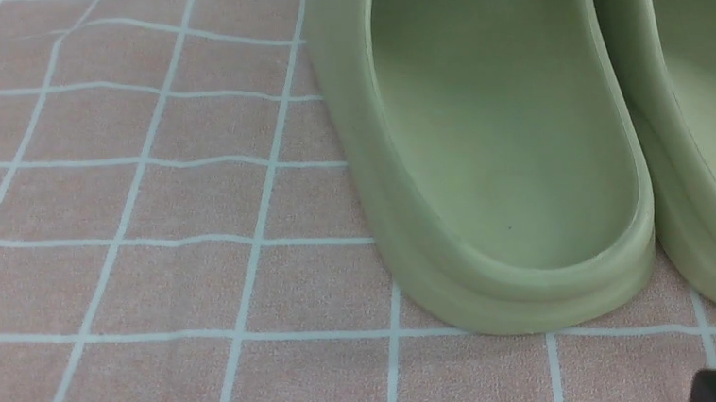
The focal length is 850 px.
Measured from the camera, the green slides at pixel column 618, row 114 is 27.8 centimeters away.
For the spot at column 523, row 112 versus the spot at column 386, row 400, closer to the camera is the spot at column 386, row 400.
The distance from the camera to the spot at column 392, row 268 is 27.1 centimeters.
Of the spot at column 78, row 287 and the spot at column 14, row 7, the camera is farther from the spot at column 14, row 7.
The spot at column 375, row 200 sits 27.7 centimeters from the camera.
